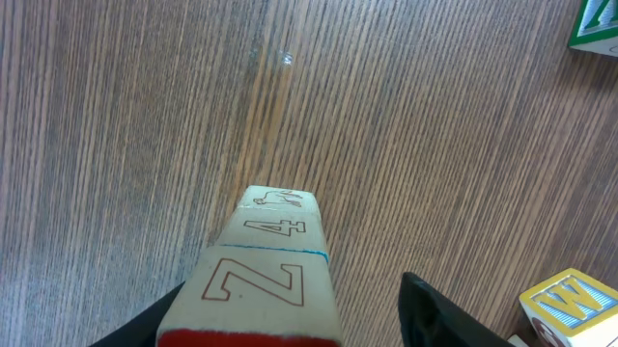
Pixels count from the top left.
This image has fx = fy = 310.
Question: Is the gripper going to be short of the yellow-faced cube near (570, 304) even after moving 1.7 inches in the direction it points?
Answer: No.

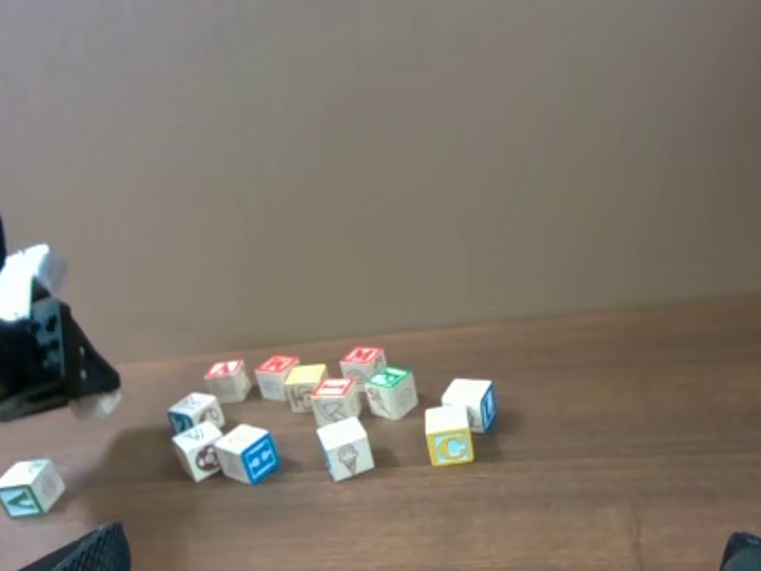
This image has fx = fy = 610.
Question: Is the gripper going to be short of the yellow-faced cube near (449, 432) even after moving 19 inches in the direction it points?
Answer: No.

